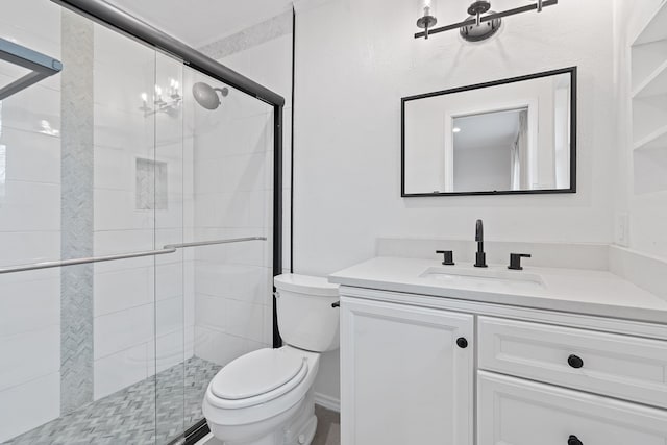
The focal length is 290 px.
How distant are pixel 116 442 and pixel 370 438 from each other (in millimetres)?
1213

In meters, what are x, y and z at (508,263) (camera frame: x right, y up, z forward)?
(0.77, -0.18, 1.30)

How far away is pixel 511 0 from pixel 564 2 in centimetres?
20

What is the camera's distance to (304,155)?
5.98 feet

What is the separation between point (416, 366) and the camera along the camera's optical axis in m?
0.98

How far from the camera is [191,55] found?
1.34 m

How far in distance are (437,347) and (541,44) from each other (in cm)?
133

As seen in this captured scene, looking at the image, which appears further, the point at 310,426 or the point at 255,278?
the point at 255,278

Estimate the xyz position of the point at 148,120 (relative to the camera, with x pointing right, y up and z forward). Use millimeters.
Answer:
(-1077, 595, 1711)

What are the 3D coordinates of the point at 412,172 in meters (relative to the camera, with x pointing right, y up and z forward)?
(0.40, 0.26, 1.50)

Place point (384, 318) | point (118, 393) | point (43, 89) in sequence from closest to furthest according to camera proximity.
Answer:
point (384, 318), point (43, 89), point (118, 393)

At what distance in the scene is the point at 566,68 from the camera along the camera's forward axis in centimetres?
122

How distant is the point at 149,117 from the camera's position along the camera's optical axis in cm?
171

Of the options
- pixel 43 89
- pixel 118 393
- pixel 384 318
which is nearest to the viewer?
pixel 384 318

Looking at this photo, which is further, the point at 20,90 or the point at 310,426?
the point at 310,426

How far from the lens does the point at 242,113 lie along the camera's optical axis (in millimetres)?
1875

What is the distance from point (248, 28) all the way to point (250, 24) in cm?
3

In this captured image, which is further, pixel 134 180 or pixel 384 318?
pixel 134 180

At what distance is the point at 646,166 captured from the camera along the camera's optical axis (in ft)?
3.17

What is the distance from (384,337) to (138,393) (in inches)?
58.2

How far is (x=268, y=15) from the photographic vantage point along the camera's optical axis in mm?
1940

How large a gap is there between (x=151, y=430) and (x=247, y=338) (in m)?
0.67

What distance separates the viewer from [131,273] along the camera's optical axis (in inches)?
69.6
